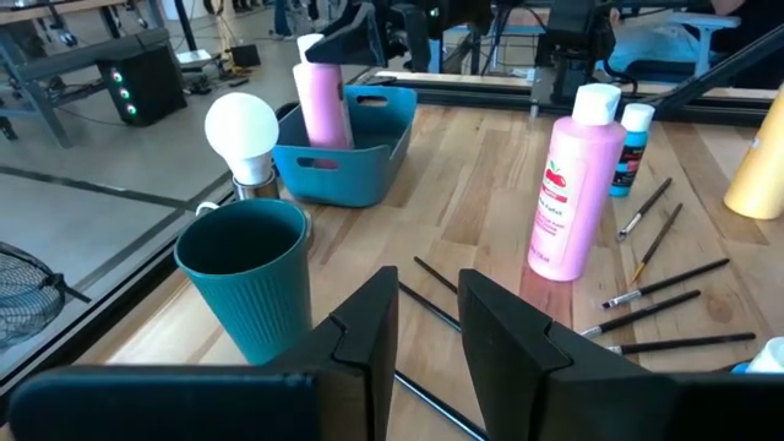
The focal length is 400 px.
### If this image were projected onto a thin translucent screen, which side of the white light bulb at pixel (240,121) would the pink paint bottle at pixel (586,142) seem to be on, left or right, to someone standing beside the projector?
right

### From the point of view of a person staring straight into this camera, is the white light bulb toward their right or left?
right

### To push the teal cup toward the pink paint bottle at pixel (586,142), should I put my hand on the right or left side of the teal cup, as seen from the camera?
left

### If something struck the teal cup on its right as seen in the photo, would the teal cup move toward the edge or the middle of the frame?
the edge

